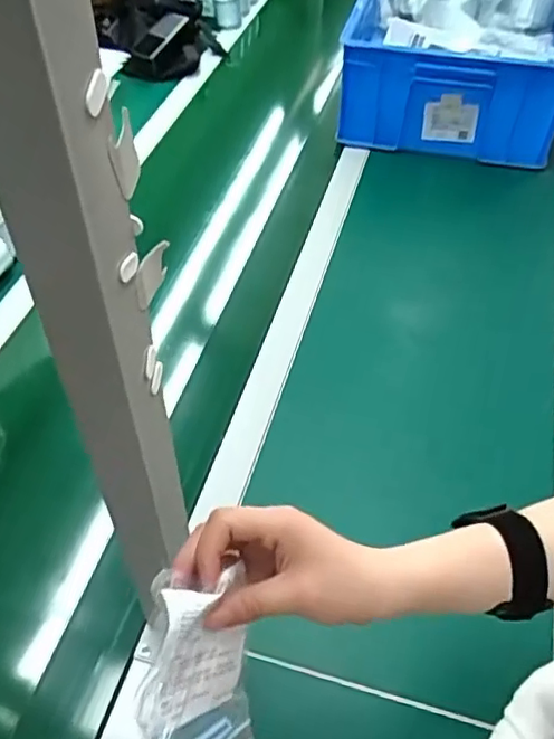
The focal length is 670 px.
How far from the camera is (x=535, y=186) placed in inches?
41.61

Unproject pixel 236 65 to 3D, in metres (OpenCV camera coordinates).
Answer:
(-0.086, -0.635, 1.419)

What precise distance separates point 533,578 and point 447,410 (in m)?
0.650

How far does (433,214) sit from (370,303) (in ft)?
0.651

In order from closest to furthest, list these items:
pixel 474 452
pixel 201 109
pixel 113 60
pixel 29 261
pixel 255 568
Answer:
1. pixel 29 261
2. pixel 255 568
3. pixel 474 452
4. pixel 113 60
5. pixel 201 109

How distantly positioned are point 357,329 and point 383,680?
0.536 meters

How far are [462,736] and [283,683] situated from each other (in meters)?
0.147

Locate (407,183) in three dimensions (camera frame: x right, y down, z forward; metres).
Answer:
(0.211, -0.301, 1.108)

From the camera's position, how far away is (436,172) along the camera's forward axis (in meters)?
1.099

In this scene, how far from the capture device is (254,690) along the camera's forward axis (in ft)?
1.767

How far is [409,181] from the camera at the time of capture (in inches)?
43.44

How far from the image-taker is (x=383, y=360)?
991 mm

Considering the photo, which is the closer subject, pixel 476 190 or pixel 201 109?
pixel 476 190

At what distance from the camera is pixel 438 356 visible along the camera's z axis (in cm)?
100.5

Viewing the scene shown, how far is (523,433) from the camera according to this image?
105.0 cm

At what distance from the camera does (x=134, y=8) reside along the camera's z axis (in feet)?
4.331

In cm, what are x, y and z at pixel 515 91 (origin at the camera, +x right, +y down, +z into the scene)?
(33.7, -39.3, 97.5)

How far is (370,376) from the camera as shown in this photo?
0.998 metres

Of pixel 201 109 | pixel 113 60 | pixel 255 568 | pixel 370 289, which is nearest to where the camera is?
pixel 255 568

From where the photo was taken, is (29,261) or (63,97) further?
(29,261)

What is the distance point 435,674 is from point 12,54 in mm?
527

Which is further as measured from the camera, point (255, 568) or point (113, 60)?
point (113, 60)

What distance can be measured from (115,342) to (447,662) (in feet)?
1.338
